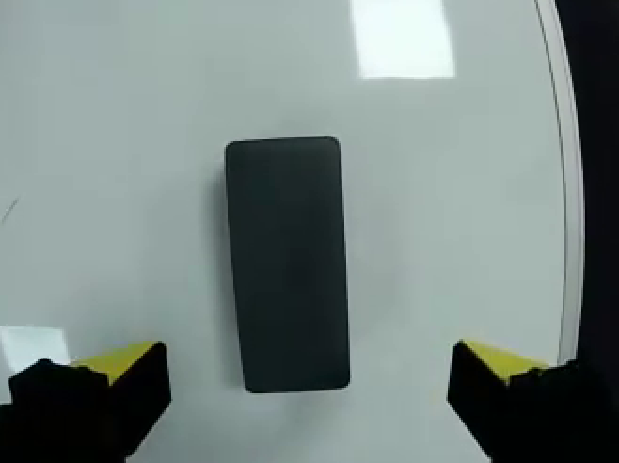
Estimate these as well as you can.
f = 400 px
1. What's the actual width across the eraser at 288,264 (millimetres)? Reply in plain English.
The width of the eraser at 288,264 is 45 mm.
